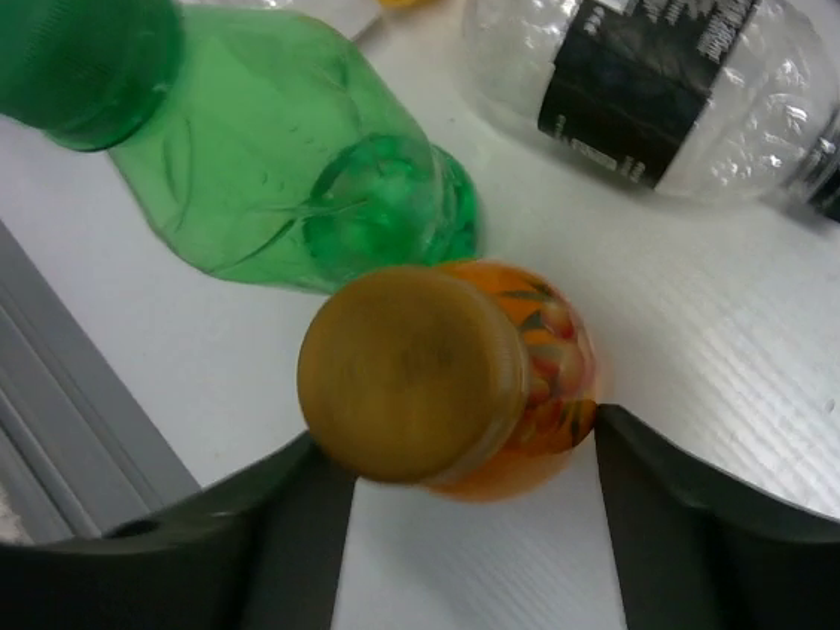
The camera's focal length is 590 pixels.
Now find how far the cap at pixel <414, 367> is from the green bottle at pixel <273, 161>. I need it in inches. 1.9 in
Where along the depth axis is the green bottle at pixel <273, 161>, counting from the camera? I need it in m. 0.112 m
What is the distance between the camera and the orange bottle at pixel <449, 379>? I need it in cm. 9.9 cm
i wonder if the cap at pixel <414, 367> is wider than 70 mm No
